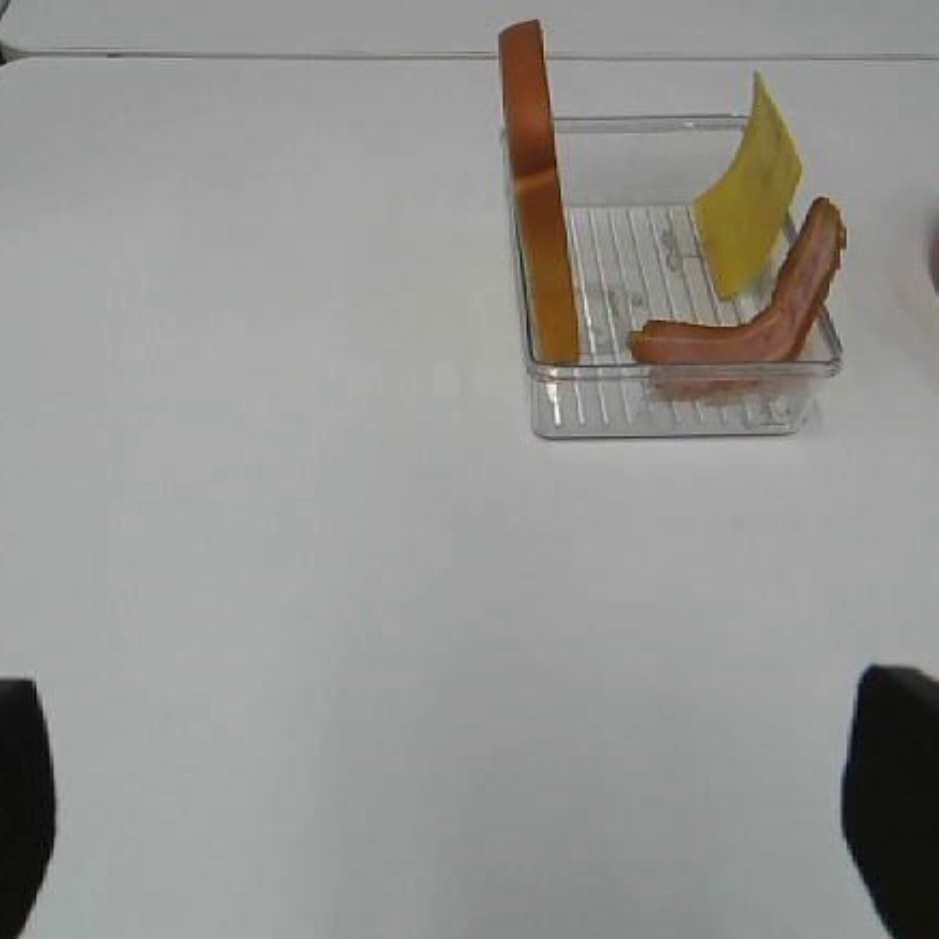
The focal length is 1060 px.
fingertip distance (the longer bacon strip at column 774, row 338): 41 centimeters
